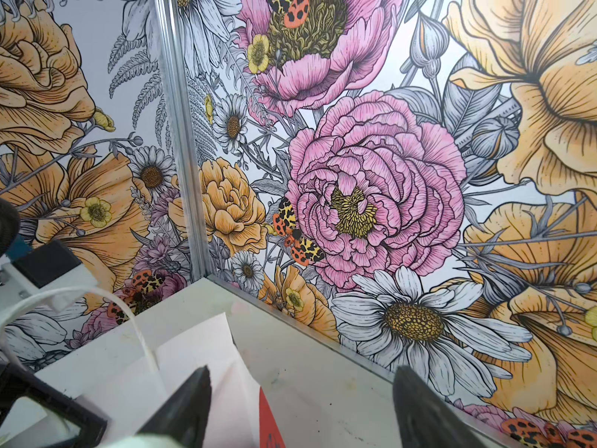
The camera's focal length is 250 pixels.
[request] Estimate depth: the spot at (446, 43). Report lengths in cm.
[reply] 34.2
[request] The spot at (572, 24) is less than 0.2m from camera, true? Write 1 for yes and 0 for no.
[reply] 0
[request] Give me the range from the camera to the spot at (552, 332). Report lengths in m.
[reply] 0.347
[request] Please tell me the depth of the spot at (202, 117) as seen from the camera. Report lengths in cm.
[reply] 64.9
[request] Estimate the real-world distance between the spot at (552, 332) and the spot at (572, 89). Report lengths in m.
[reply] 0.300
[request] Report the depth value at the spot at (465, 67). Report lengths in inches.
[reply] 13.2
